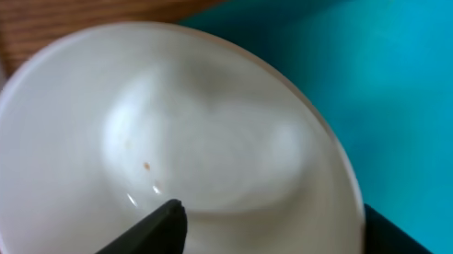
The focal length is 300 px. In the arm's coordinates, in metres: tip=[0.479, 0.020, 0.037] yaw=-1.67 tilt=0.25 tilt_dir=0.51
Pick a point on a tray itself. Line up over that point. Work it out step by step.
Tray itself: pixel (410, 29)
Where the gripper would land: (277, 172)
Error right in the picture: about 0.047 m
Error up in the picture: about 0.058 m
Picture right, in the arm's axes = (cos(yaw), sin(yaw)) = (cos(-1.67), sin(-1.67)) = (-0.099, -0.995)
Picture up, in the arm's axes = (-sin(yaw), cos(yaw)) = (0.995, -0.099)
Move = error right * picture right + error up * picture up = 0.047 * (-0.099, -0.995) + 0.058 * (0.995, -0.099) = (0.053, -0.053) m
New position = tip + move = (0.479, 0.020) + (0.053, -0.053) = (0.532, -0.033) m
Distance to move = sqrt(0.053^2 + (-0.053)^2) = 0.075 m
Lined up to begin with (within 0.02 m)? 0.075 >= 0.02, so no
